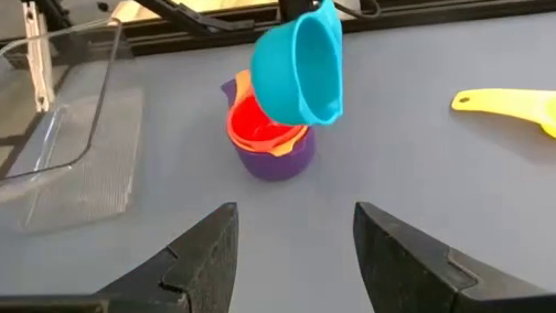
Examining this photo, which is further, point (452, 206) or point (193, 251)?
point (452, 206)

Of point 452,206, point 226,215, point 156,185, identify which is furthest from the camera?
point 156,185

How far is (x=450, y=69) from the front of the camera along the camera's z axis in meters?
0.42

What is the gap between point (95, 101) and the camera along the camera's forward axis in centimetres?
49.8

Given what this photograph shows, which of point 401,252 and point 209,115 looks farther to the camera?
point 209,115

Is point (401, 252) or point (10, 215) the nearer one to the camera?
point (401, 252)

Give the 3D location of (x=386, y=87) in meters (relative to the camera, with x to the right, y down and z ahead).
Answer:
(0.126, -0.080, 0.421)

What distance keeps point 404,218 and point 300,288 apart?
0.358ft

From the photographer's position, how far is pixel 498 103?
0.36 meters

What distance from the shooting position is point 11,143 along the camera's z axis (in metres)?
0.47

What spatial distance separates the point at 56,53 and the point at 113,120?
0.547 ft

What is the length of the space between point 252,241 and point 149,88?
290 mm

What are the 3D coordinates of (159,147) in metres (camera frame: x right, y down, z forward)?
(-0.140, -0.011, 0.421)

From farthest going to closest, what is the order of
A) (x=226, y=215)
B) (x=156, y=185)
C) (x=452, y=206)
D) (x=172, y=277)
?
(x=156, y=185) > (x=452, y=206) > (x=226, y=215) > (x=172, y=277)

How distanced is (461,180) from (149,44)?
46.3 cm

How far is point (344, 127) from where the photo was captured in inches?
15.44

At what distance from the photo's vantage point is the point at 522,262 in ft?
0.91

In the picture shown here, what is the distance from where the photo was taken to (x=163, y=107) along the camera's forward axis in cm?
46.7

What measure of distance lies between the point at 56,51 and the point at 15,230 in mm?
278

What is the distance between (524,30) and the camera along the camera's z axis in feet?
1.45

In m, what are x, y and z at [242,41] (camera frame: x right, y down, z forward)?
(-0.053, -0.167, 0.524)

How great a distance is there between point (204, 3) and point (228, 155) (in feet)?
1.10

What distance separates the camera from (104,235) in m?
0.36
